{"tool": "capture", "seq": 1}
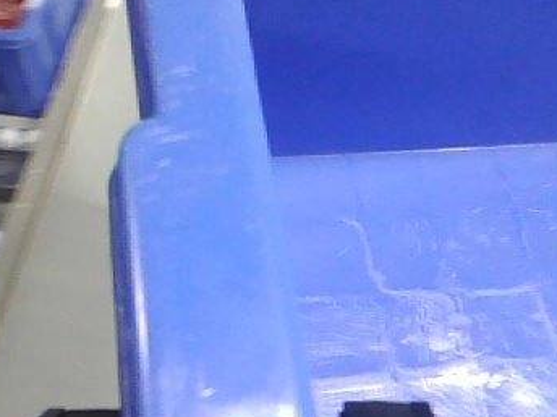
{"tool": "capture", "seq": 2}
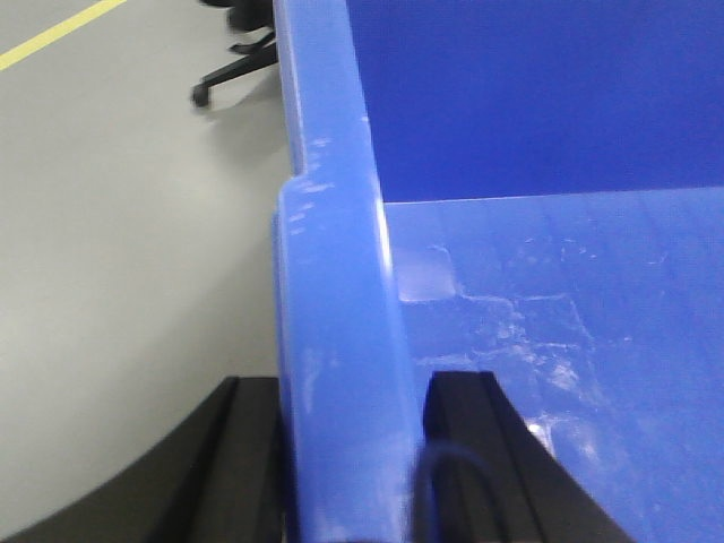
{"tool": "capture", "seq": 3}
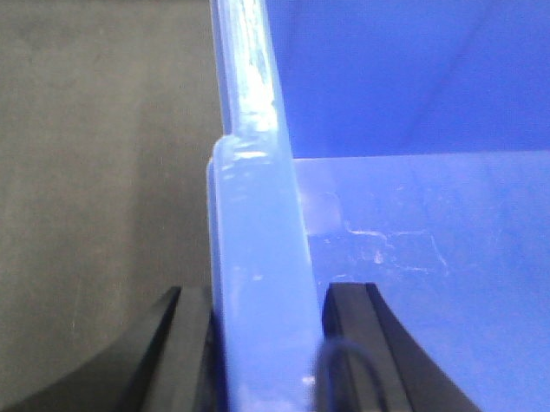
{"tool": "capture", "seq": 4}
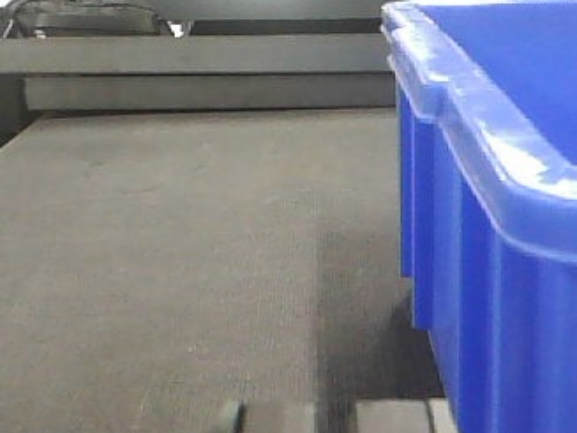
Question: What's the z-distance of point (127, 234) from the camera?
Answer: Approx. 65.8 cm

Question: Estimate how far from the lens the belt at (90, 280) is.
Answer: Approx. 58.1 cm

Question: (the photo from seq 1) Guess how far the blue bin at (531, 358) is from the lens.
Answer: Approx. 29.3 cm

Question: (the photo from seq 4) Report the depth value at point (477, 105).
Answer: Approx. 26.4 cm

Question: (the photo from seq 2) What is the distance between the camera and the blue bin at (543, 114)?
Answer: Approx. 26.0 cm

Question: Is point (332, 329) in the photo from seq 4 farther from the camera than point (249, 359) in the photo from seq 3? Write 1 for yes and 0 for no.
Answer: 1

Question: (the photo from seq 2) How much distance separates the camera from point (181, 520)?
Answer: Approx. 7.3 cm

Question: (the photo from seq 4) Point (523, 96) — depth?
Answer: Approx. 50.2 cm

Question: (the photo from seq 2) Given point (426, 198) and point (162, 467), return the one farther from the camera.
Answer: Point (426, 198)

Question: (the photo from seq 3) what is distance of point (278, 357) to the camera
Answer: Approx. 9.1 cm

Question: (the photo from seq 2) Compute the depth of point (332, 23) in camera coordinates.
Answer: Approx. 15.5 cm

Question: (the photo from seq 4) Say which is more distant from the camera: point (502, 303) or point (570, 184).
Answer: Point (502, 303)

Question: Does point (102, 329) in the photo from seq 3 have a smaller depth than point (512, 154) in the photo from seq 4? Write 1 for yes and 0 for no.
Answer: 0

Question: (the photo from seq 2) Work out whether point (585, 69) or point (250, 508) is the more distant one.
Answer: Point (585, 69)

